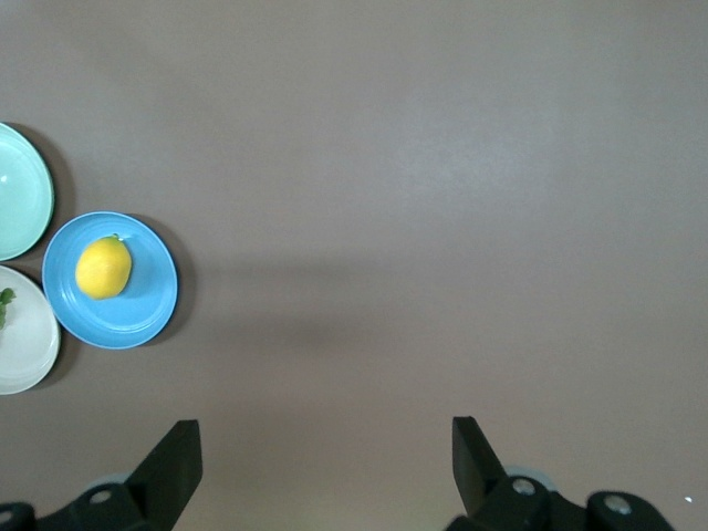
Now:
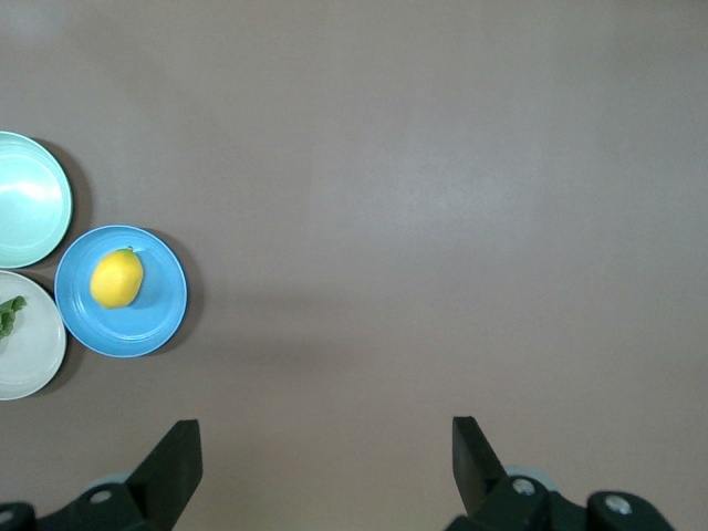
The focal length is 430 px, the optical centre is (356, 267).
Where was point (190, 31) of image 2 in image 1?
out of view
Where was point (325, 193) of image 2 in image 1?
[318, 166]
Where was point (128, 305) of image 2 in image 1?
[119, 295]
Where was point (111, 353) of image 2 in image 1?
[105, 345]
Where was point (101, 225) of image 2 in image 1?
[84, 212]
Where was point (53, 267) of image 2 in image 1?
[39, 258]
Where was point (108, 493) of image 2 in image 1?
on the gripper
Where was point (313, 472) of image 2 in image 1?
[320, 461]
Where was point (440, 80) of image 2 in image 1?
[441, 32]
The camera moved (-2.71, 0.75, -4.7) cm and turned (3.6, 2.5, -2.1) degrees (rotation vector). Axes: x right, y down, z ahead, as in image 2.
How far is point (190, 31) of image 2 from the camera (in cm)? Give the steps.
Same point in image 1: out of view, so can't triangulate
Depth ~ 61.7 cm
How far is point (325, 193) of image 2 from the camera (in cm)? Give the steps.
Same point in image 1: (318, 166)
Lens distortion: small
Without the rotation = (318, 166) rotated by (-3.6, -2.5, 2.1) degrees = (303, 192)
Shift in x = 303 - 325 = -22 px
Pixels from centre = 303 - 356 = -53 px
Depth = (focal length * move right - pixels from centre * move ahead) / shift = (430 * (-2.71) - (-53) * (-4.7)) / (-22) = (-1165.3 - 249.1) / (-22) = -1414.4 / (-22) = 64.3 cm
